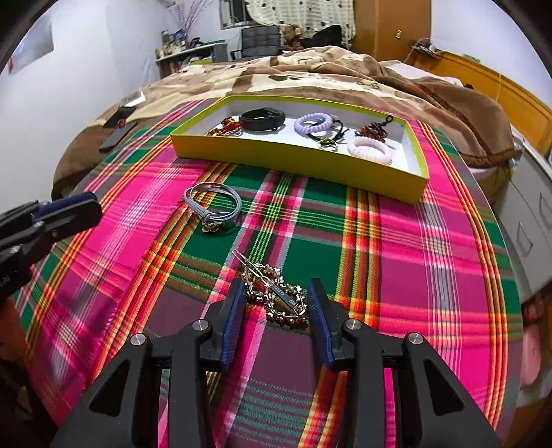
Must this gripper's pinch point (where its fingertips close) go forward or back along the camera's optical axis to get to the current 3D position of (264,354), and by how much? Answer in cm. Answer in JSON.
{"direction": "back", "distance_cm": 2.5}

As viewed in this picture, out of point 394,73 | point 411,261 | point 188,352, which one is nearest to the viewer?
point 188,352

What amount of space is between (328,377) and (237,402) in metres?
0.05

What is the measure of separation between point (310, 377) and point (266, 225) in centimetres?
11.1

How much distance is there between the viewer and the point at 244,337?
0.362 ft

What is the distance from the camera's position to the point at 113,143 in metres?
0.45

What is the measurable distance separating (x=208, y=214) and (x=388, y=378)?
0.537ft

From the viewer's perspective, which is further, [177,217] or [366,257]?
[177,217]

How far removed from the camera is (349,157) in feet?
0.53

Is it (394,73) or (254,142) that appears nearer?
(254,142)

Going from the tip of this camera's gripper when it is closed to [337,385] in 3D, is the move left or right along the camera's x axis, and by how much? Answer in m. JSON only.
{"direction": "right", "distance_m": 0.034}

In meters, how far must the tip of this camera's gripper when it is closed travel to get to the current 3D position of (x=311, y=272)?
0.03

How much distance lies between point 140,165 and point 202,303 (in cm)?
22.2

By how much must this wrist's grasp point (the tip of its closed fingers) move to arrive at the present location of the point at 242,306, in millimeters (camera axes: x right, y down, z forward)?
(-18, 3, -24)

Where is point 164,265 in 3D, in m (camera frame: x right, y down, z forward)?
(-0.082, 0.025, 0.143)

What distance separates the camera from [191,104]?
0.39 meters

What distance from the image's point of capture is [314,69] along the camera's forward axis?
808 mm

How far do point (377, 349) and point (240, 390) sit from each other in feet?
0.25

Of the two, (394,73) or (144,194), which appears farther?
(394,73)

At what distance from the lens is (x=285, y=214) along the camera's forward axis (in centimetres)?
16.7

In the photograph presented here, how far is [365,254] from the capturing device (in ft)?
0.46

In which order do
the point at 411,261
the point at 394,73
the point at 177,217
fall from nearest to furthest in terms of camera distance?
the point at 411,261 → the point at 177,217 → the point at 394,73

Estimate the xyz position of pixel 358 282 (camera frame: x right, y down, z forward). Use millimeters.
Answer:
(55, 33, 128)

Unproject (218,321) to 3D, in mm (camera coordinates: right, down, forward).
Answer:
(-23, 38, 82)

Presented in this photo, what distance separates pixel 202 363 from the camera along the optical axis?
2.47 inches

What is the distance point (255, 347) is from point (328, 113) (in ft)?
0.98

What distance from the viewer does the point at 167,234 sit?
0.16 metres
